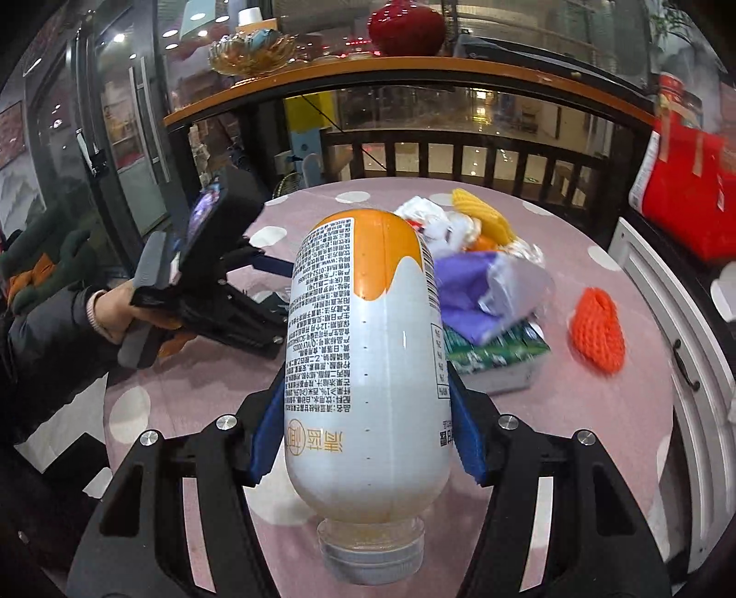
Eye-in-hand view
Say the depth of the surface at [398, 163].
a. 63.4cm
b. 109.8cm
b
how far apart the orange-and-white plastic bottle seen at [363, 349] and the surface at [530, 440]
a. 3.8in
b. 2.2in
b
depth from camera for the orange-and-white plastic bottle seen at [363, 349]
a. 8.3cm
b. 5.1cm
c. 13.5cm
a
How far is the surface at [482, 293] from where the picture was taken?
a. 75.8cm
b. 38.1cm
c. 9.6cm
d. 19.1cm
d
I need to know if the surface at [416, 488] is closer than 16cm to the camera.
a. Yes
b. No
a
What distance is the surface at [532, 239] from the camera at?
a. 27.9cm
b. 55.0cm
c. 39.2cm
c
